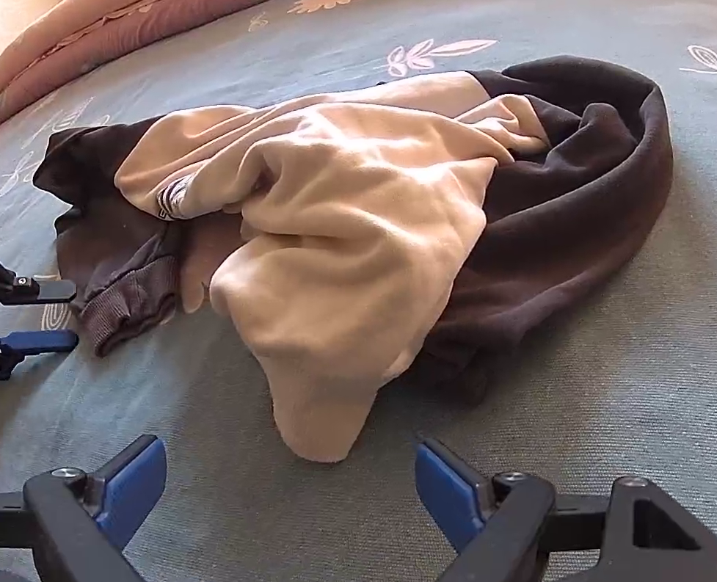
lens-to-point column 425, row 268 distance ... 20.4cm
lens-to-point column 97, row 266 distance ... 42.2cm
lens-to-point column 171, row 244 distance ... 38.4cm
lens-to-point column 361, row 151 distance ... 22.7cm
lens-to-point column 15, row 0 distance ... 186.2cm
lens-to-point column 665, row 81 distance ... 36.0cm
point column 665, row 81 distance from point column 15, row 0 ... 258.9cm
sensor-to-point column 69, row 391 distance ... 33.2cm
